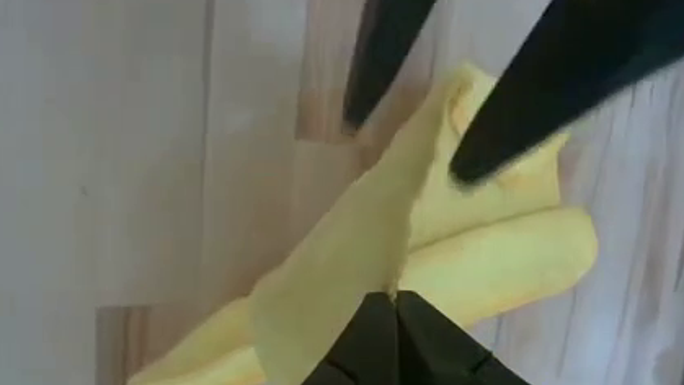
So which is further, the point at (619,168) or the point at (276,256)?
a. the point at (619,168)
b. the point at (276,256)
a. the point at (619,168)

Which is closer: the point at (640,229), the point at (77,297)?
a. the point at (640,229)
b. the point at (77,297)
b. the point at (77,297)

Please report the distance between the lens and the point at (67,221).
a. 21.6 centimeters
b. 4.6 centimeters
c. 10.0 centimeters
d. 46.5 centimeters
a. 21.6 centimeters

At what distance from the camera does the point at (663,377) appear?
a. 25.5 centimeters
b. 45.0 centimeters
b. 45.0 centimeters

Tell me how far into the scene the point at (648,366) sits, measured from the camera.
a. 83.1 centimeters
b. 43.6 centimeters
b. 43.6 centimeters

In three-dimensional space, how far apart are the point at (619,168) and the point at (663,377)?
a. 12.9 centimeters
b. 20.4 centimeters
b. 20.4 centimeters

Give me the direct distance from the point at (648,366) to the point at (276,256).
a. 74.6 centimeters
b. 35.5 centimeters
b. 35.5 centimeters

